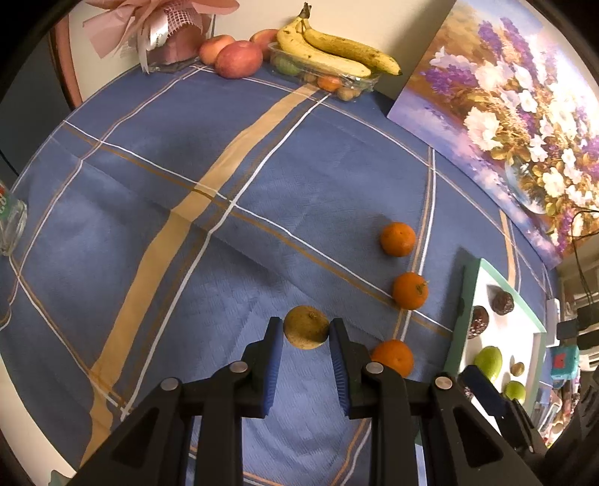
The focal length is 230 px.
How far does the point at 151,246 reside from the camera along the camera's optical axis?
0.561 feet

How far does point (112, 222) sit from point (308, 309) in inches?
8.09

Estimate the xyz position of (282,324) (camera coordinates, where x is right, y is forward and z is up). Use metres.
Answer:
(-0.010, 0.115, -0.032)

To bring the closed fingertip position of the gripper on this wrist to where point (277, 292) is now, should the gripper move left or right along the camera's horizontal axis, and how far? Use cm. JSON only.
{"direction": "left", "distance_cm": 2.1}

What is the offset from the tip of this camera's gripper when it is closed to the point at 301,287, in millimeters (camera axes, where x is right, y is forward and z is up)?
(-1, 63, 14)

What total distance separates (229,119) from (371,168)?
18.9 cm

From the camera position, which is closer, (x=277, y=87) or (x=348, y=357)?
(x=348, y=357)

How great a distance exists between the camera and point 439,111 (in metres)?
0.27

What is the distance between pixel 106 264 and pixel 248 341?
0.496ft

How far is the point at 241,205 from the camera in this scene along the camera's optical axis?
0.667 feet

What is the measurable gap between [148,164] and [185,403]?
24.3 cm

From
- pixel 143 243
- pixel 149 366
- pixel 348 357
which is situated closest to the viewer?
pixel 348 357

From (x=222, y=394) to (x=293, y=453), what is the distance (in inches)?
5.72

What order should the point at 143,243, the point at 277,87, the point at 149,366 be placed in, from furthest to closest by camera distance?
1. the point at 277,87
2. the point at 143,243
3. the point at 149,366

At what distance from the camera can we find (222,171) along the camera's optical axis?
0.21m

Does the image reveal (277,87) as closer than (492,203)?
Yes

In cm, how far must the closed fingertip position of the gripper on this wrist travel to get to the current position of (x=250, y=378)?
6.0

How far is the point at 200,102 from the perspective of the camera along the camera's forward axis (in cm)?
23.8

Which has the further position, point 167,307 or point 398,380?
point 167,307

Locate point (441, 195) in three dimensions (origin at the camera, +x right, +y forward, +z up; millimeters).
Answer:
(199, 277, 97)

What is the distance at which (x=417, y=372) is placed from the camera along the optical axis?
0.19m

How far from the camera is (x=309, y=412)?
16.1 cm

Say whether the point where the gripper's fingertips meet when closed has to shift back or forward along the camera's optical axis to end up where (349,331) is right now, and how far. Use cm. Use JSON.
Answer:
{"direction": "forward", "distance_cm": 6.1}

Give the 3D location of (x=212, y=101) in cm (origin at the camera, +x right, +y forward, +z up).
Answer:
(-12.6, 24.2, 22.3)

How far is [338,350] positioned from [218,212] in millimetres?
162

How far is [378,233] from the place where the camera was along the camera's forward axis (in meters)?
0.23

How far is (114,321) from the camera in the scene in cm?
14.4
